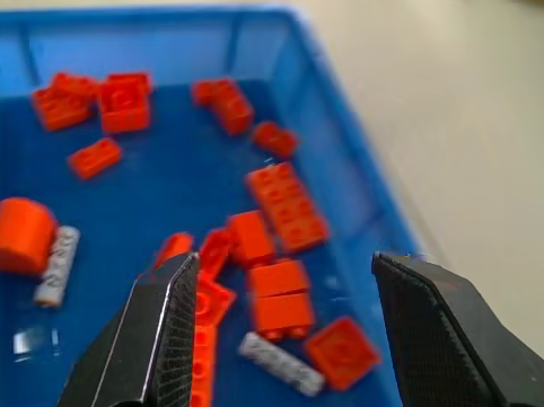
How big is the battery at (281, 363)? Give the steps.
Real size ≈ 4.9 cm
Opposite edges: (242, 339), (321, 389)
Size in the image = √((321 − 242)² + (389 − 339)²) = 93 px
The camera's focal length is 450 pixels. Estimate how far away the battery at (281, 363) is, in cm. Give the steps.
Distance from the camera = focal length × real size / size in the image = 450 × 4.9 / 93 = 23.7 cm
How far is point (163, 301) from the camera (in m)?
0.074
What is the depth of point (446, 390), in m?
0.068
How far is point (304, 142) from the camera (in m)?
0.305
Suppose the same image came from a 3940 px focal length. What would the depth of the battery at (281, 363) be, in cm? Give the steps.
Distance from the camera = focal length × real size / size in the image = 3940 × 4.9 / 93 = 207.6 cm
